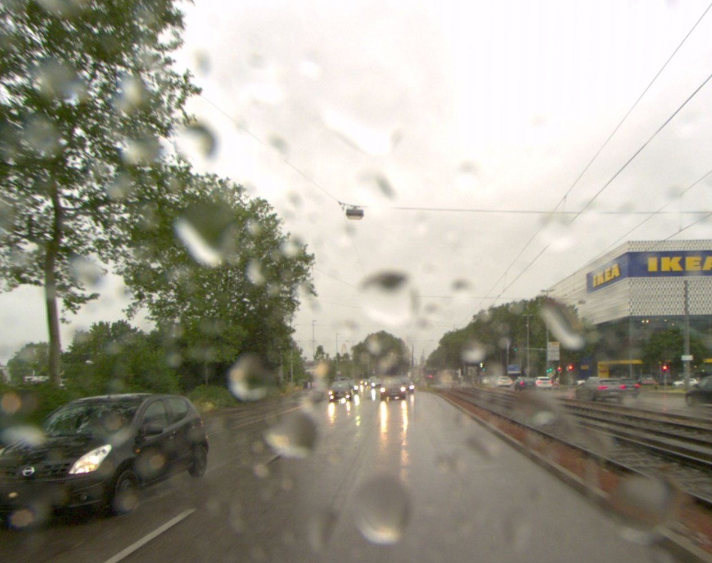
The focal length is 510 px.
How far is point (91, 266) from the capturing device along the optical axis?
21302mm

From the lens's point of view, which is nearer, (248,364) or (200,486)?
(200,486)

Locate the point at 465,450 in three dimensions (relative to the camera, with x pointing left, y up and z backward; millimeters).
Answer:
(-2288, -3498, -10072)

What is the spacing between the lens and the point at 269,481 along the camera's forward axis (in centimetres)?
823

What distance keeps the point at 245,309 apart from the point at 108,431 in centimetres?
2878

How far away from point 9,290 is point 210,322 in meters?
9.69

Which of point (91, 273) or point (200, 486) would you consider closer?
point (200, 486)

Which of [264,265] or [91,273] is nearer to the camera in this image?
[91,273]

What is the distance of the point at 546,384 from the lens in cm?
5722

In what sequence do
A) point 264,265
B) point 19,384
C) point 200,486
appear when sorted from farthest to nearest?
point 264,265 > point 19,384 > point 200,486

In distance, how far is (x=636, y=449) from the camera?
10.5 m

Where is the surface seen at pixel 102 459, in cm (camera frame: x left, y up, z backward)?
(300, -211, -605)

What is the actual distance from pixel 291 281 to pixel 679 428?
25032 mm

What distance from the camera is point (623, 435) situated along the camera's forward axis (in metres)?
12.6

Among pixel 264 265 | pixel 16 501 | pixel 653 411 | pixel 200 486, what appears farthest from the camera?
pixel 264 265

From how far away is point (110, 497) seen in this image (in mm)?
5826

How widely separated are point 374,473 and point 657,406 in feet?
63.7

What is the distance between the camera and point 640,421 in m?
16.5

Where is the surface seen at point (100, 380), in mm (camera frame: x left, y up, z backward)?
(9147, -3651, -18961)

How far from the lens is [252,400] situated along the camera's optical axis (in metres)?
35.4

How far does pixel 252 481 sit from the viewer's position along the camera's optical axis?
8.32 m

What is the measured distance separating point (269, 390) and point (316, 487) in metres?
36.8

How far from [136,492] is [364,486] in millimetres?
3123
